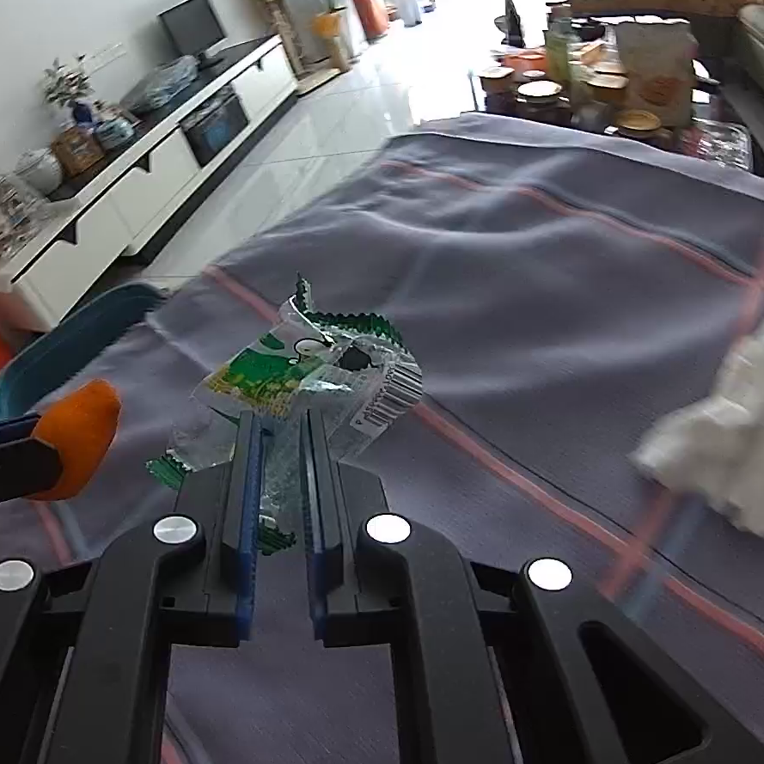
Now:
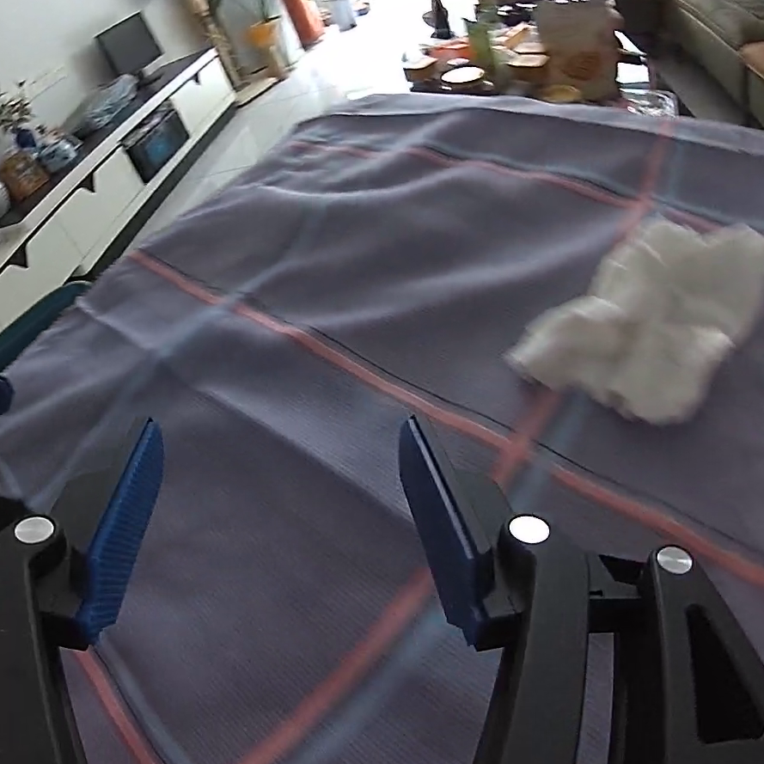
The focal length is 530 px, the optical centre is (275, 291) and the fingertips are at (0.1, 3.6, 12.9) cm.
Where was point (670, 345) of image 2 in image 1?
out of view
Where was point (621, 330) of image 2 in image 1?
[743, 435]
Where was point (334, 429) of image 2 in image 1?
[447, 514]
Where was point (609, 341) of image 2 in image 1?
[731, 447]
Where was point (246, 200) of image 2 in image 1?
[342, 226]
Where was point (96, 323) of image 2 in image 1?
[170, 348]
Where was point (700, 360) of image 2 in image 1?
out of view
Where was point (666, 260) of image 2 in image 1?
out of view
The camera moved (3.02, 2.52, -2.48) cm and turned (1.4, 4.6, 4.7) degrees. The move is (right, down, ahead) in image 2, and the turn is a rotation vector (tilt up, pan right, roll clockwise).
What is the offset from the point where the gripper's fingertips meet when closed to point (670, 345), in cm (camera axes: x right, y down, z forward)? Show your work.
Match in image 1: out of view, so can't triangulate
Depth: about 14.2 cm
Right of the camera: about 13.4 cm
Down from the camera: about 1.8 cm
Offset = (right, down, depth) - fingertips = (13.4, 1.8, 14.2) - (0.1, 3.6, 12.9) = (13.3, -1.8, 1.3) cm
Between the fingers? no
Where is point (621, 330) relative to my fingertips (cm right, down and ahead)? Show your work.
Match in image 1: (743, 435)
Lens distortion: too large to triangulate
Depth: about 15.2 cm
Right of the camera: about 11.8 cm
Down from the camera: about 1.3 cm
Offset = (right, down, depth) - fingertips = (11.8, 1.3, 15.2) - (0.1, 3.6, 12.9) = (11.7, -2.3, 2.3) cm
Between the fingers? no
